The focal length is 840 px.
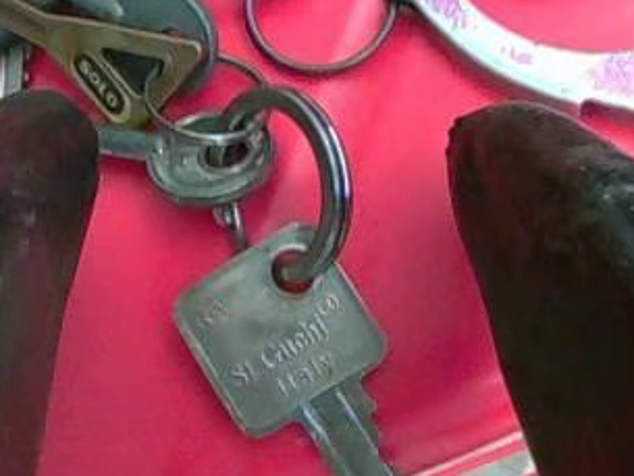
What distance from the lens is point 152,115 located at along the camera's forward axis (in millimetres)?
118

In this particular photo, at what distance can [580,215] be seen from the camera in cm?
7.3

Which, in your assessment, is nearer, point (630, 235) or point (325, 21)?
point (630, 235)

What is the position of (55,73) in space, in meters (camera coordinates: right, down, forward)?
(-0.043, -0.027, 0.134)

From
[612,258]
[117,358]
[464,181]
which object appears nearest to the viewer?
[612,258]

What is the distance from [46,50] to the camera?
133 mm

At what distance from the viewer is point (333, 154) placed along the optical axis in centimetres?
10.0

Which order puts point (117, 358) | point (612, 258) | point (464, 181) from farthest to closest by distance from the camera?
point (117, 358)
point (464, 181)
point (612, 258)

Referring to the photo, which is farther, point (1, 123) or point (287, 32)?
point (287, 32)

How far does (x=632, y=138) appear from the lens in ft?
0.382

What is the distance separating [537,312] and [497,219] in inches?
0.51

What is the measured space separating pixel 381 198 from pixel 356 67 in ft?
0.069

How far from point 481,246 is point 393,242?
2.4cm

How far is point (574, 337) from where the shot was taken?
7.3 cm

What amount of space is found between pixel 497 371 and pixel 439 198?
0.080 ft

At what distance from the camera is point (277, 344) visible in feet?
0.351

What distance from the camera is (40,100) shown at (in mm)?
96

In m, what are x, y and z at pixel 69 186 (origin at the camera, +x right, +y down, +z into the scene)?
(-0.027, -0.006, 0.091)

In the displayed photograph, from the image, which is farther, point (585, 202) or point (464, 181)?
point (464, 181)

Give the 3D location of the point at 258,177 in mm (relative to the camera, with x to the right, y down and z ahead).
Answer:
(-8, -8, 110)

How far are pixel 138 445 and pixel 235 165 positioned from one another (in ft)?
0.135

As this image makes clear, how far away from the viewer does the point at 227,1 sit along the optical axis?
0.133 meters
